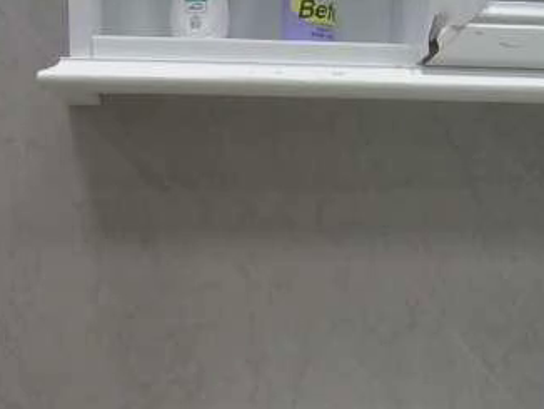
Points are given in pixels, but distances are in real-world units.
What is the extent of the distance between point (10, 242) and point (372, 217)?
0.344m

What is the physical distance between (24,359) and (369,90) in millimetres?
397

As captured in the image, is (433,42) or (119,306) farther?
(119,306)

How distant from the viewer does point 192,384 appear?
0.630m

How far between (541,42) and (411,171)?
0.526 feet

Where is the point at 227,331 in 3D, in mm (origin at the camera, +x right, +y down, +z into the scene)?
(-43, 124, 633)

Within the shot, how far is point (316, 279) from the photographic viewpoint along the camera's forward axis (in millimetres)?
643

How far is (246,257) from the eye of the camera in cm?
63.2

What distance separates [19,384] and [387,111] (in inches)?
17.07

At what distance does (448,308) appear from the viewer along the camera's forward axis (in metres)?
0.664

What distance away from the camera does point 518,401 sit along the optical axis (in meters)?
0.680

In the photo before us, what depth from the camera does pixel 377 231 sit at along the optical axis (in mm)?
650

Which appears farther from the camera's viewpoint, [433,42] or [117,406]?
[117,406]

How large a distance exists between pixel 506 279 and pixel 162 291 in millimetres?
341

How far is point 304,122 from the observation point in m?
0.634

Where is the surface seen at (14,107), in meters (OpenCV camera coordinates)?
(-0.233, -0.087, 0.596)

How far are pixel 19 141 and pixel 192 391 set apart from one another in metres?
0.288

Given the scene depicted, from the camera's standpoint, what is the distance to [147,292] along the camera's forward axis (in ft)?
2.035

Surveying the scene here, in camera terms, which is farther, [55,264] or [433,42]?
[55,264]

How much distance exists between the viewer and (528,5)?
0.547 metres

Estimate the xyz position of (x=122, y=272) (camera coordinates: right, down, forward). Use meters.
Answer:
(-0.142, 0.065, 0.616)
